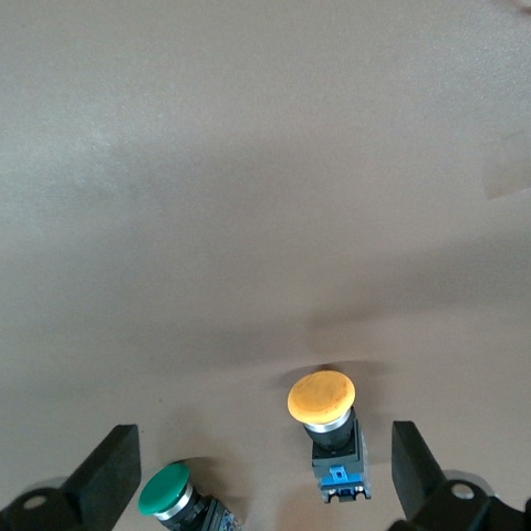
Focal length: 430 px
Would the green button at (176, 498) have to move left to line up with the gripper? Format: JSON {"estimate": false}
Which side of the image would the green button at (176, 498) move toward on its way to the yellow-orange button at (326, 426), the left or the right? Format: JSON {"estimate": "right"}
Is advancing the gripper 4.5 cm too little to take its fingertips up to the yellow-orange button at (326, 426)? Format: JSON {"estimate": true}
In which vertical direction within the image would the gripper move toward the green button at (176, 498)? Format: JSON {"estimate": "down"}
